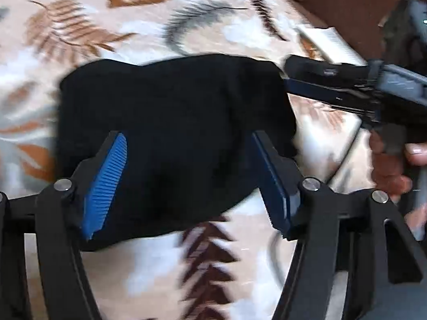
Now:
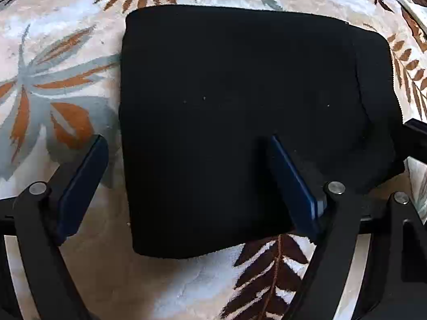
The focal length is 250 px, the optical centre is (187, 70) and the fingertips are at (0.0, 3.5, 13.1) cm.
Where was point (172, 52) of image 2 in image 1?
[105, 102]
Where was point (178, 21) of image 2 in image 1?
[106, 73]
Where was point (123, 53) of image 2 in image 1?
[64, 102]
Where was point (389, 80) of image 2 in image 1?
[284, 101]
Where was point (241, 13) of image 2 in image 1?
[154, 62]
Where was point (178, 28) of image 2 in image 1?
[107, 79]
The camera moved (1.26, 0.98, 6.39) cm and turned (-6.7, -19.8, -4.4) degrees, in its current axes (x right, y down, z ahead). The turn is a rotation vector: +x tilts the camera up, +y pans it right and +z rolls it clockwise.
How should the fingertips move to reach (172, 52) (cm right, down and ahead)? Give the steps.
Match in image 1: (105, 102)
Lens distortion: too large to triangulate
Depth: about 14.7 cm
Right of the camera = (x - centre x) * depth / focal length = (172 - 187) * 14.7 / 250 = -0.9 cm
Down from the camera = (y - centre y) * depth / focal length = (52 - 70) * 14.7 / 250 = -1.1 cm
Offset = (right, down, depth) - fingertips = (-0.9, -1.1, 14.7) - (0.0, 3.5, 13.1) = (-0.9, -4.6, 1.6) cm
Between the fingers? no
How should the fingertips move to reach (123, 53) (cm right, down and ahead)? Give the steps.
Match in image 1: (64, 102)
Lens distortion: too large to triangulate
Depth: about 15.4 cm
Right of the camera = (x - centre x) * depth / focal length = (123 - 187) * 15.4 / 250 = -3.9 cm
Down from the camera = (y - centre y) * depth / focal length = (53 - 70) * 15.4 / 250 = -1.0 cm
Offset = (right, down, depth) - fingertips = (-3.9, -1.0, 15.4) - (0.0, 3.5, 13.1) = (-3.9, -4.5, 2.3) cm
Between the fingers? no
